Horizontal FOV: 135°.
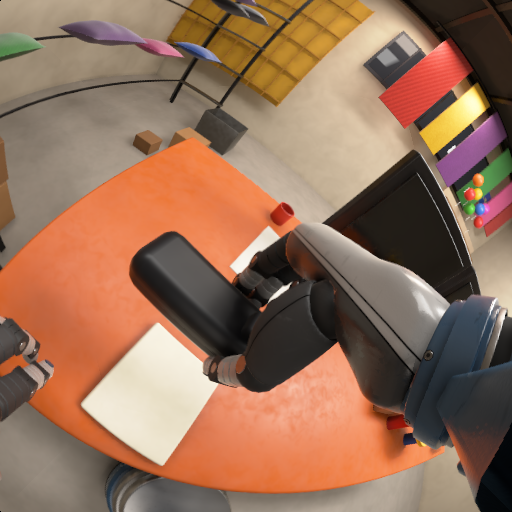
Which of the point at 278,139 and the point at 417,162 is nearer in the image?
the point at 417,162

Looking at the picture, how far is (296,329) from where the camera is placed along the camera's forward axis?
9.9 cm

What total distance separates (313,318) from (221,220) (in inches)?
22.91

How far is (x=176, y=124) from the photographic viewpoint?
95.65 inches

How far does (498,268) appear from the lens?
9.259 ft

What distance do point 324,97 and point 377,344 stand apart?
4.155 m

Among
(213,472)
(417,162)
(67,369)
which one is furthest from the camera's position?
(417,162)

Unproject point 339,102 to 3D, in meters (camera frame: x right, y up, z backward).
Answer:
(1.447, 2.661, -2.925)

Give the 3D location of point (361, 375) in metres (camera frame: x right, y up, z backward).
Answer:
(0.043, -0.049, -0.073)

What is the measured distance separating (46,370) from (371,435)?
93.2 cm

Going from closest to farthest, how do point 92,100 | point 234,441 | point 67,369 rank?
1. point 67,369
2. point 234,441
3. point 92,100

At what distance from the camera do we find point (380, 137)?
309.9cm

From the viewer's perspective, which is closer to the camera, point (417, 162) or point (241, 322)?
point (241, 322)

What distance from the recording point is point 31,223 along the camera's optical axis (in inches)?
33.47

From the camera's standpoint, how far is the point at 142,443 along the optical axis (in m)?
0.223

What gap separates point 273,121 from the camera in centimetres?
346.5

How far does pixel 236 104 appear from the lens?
3.376 metres

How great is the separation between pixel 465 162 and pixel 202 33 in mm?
5043

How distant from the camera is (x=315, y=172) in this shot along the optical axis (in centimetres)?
392.6

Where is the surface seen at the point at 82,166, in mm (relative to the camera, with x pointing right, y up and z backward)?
(-1426, 736, -1281)

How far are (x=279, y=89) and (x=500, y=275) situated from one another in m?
6.178

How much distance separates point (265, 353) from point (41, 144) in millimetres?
2350
